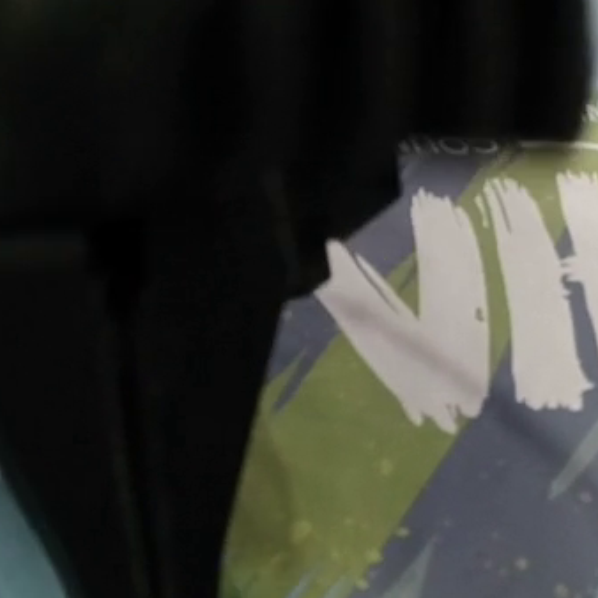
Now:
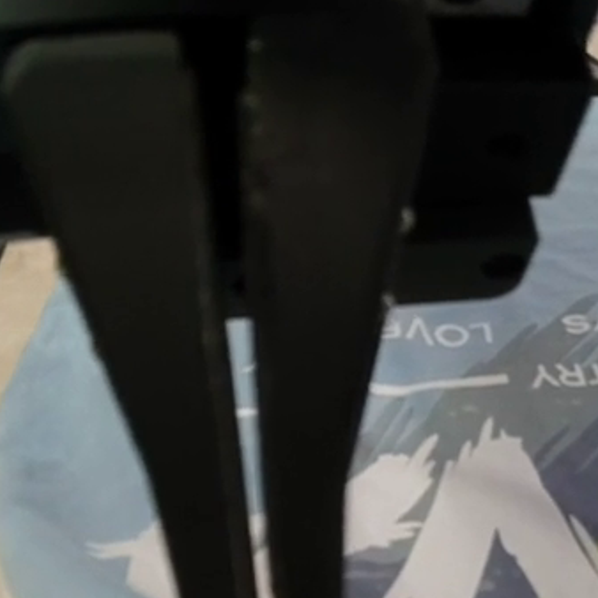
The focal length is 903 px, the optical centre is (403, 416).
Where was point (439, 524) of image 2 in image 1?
hidden
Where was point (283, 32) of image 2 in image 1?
moved
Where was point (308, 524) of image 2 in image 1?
moved
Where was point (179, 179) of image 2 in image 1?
moved
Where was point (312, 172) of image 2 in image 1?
moved
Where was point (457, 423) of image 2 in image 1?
hidden
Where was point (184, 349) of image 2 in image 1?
moved
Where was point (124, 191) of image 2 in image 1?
moved
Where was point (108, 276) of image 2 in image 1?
moved
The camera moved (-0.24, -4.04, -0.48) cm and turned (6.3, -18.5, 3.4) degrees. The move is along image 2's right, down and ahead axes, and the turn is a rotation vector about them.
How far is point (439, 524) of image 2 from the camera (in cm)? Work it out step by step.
Same point in image 1: hidden, so can't triangulate
Depth: about 24.7 cm
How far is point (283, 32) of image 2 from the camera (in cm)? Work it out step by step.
Same point in image 1: it moved, so can't triangulate
Depth: about 8.8 cm
